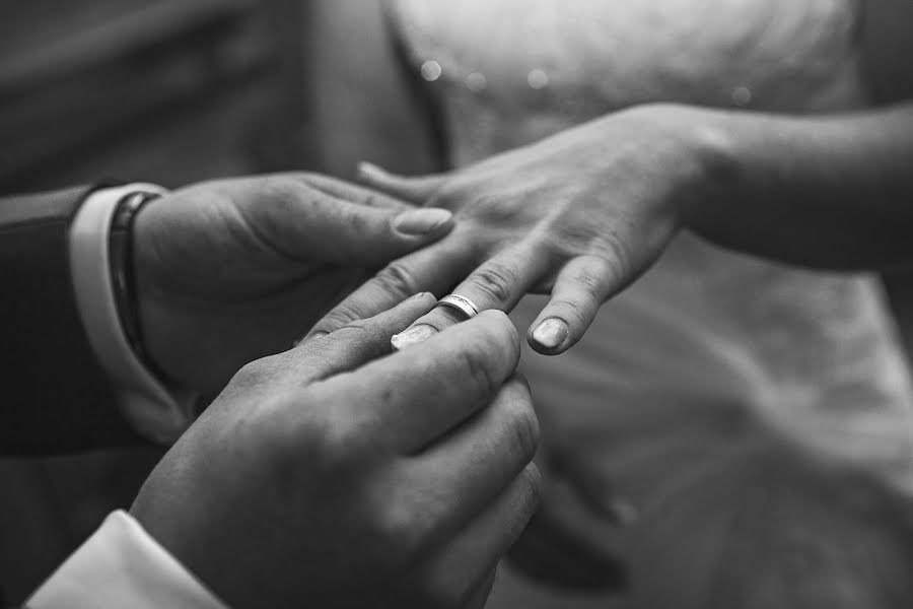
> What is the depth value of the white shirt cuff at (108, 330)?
18.2 in or so.
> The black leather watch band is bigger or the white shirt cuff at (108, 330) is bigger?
It's the white shirt cuff.
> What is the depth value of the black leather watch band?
It's about 18.5 in away.
